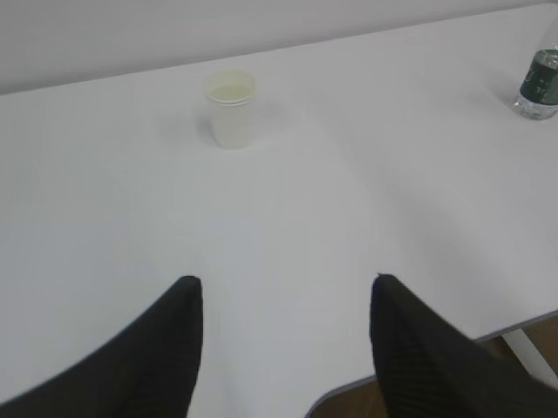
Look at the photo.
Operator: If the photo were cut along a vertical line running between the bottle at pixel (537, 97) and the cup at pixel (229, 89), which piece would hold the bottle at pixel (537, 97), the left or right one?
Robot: Right
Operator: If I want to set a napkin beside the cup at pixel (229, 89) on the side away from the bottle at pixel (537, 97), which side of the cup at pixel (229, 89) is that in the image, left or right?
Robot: Left
